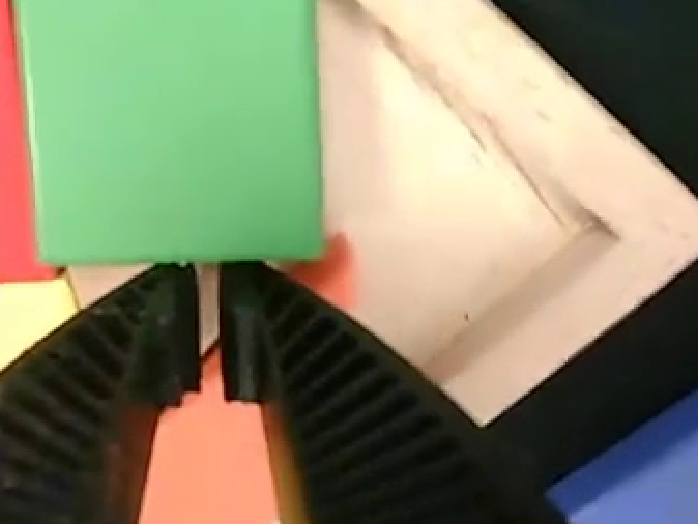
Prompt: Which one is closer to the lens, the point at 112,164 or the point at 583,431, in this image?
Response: point at 112,164

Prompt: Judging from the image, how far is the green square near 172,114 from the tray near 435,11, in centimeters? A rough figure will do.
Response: 3

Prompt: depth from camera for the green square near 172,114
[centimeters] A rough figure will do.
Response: 11

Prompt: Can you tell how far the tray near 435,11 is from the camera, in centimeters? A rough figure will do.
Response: 11

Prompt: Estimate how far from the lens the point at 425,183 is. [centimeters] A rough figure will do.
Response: 13

